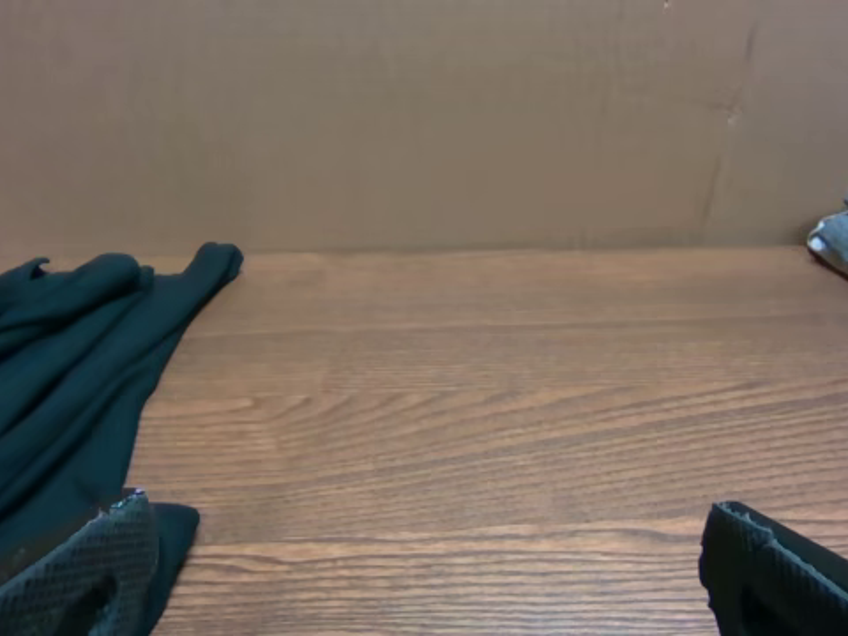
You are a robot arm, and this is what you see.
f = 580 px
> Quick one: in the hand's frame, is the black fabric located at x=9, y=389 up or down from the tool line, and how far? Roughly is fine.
14 cm down
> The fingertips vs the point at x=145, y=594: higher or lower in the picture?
higher
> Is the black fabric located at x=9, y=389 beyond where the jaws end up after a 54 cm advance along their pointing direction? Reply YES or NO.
NO
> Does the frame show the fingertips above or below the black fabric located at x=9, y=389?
below
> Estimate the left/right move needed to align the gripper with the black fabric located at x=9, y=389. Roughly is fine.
28 cm to the left
